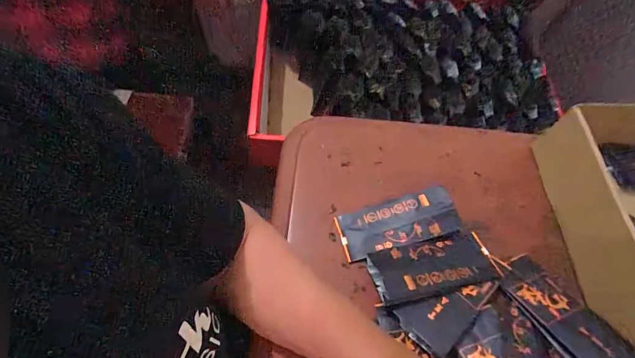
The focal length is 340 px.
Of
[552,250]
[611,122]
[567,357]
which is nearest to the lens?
[567,357]

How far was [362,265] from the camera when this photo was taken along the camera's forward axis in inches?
14.71

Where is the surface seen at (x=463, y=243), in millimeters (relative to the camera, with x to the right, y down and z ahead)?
(158, 69, 383)

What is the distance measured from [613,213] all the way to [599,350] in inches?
5.51

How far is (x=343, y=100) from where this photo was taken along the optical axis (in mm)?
571

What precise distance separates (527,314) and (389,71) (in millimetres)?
406

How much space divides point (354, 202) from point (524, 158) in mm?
224

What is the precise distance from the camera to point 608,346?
313mm

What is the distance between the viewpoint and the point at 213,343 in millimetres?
254

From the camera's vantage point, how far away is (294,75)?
25.90 inches

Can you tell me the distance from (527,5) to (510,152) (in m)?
0.37

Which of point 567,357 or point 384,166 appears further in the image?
point 384,166

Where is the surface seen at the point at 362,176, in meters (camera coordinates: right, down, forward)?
(0.055, -0.003, 0.427)

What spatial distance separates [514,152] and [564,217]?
0.309 feet

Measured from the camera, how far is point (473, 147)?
1.495ft

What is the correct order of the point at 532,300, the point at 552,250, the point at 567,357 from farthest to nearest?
the point at 552,250
the point at 532,300
the point at 567,357

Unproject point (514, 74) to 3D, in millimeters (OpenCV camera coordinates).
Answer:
(341, -181, 607)

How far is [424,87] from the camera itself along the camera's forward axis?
566 millimetres

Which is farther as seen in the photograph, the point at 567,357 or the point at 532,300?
the point at 532,300

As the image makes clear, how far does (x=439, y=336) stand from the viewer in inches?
12.95

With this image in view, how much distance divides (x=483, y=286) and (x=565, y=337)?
2.88 inches

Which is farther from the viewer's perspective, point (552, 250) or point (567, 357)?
point (552, 250)

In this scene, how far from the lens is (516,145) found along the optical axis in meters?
0.46
